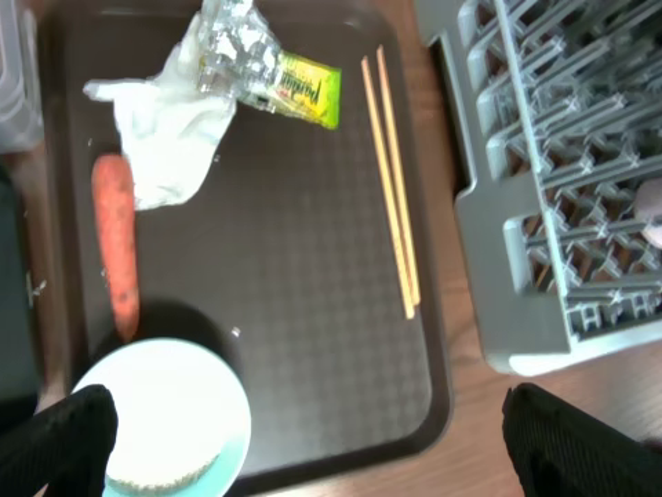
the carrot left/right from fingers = 14.4 centimeters left
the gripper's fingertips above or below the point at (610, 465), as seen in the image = Above
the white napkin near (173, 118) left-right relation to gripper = Left
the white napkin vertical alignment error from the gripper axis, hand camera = 1.1 centimeters up
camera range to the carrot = 32.1 centimeters
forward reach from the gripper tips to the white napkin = 28.5 centimeters
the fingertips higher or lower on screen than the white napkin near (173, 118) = Lower
